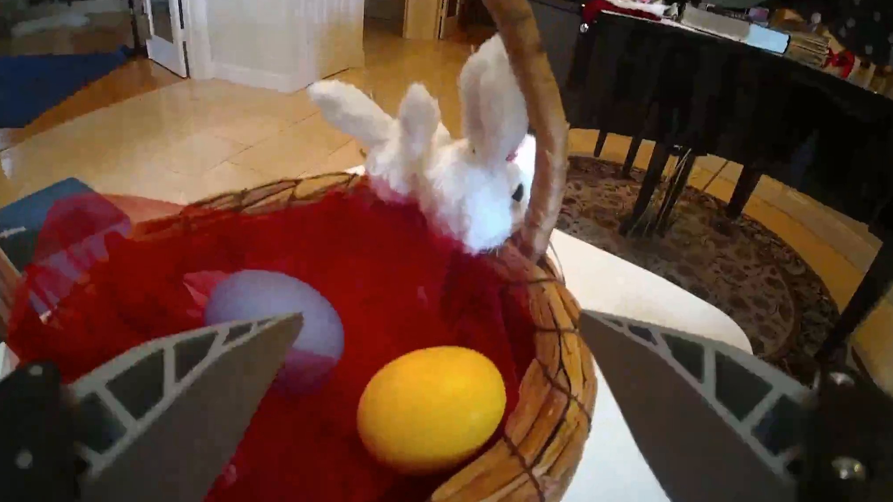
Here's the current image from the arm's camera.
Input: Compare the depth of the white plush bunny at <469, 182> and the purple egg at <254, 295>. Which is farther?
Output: The white plush bunny
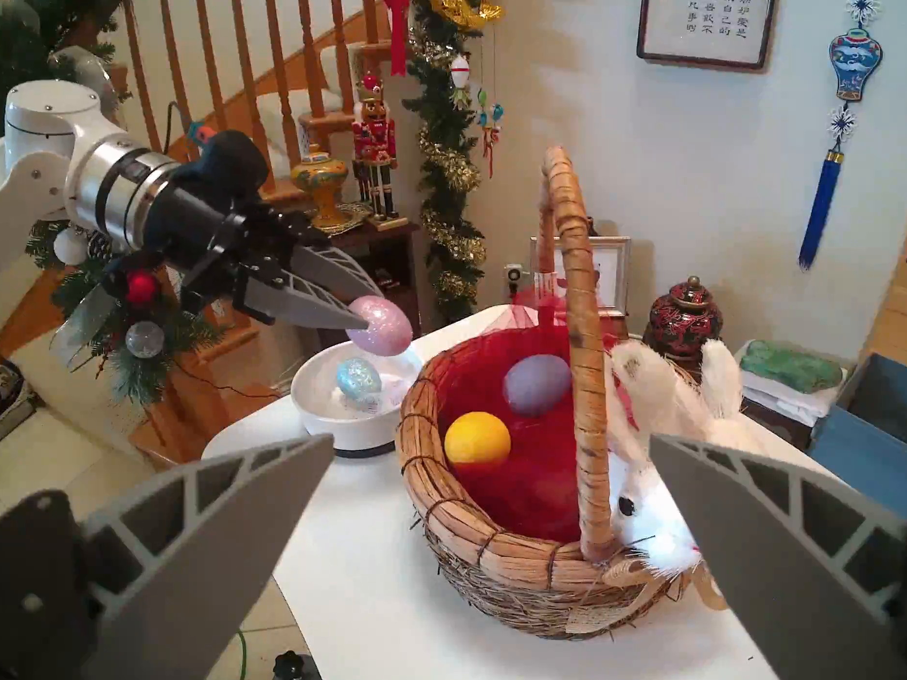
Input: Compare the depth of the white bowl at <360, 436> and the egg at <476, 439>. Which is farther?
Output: The white bowl
